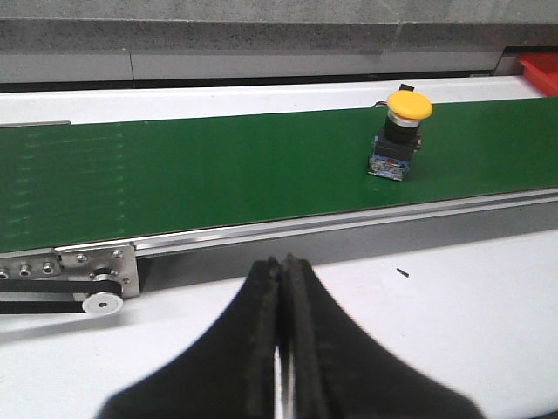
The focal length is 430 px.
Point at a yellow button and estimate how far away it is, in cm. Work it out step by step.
Pixel: (410, 105)
Endpoints: (387, 104), (432, 104)
Size in pixels = 432 - 387 = 45 px
Real size ≈ 3.8 cm
Depth = focal length × real size / size in pixels = 430 × 3.8 / 45 = 36.3 cm
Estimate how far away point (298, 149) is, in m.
0.418
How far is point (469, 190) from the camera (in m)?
0.400
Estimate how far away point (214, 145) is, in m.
0.409
